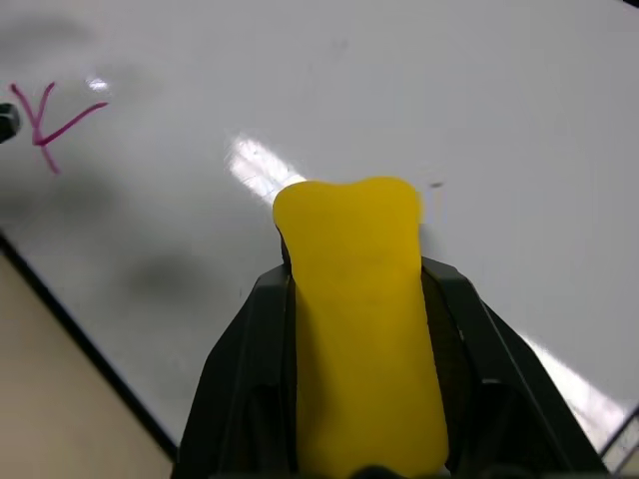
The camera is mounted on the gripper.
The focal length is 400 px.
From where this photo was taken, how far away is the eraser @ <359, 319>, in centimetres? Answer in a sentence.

The depth of the eraser @ <359, 319> is 8.4 cm.

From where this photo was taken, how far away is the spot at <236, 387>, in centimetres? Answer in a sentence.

The depth of the spot at <236, 387> is 6.2 cm.

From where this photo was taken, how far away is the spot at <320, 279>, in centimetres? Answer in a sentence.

The depth of the spot at <320, 279> is 8.9 cm.

